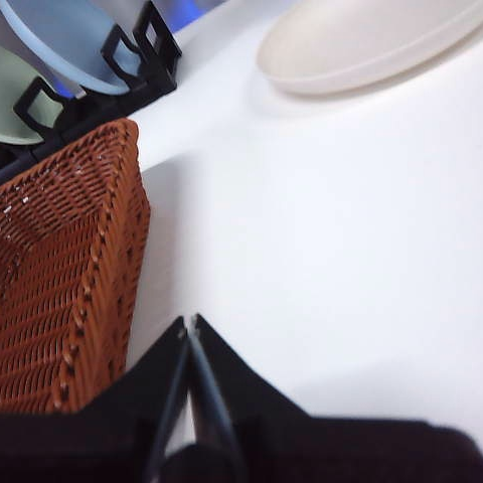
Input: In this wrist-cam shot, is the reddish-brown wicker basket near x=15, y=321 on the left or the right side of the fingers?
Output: left
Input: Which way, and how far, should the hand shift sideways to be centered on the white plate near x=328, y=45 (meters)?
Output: 0.123 to the right
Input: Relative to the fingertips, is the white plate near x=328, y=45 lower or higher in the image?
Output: higher
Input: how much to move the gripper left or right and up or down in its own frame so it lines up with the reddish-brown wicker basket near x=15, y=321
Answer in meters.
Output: 0.136 to the left / 0.115 down
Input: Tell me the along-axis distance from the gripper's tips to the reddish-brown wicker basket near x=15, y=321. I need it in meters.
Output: 0.193
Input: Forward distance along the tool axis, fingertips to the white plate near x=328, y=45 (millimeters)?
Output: 323
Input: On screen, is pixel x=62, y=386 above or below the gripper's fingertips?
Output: below
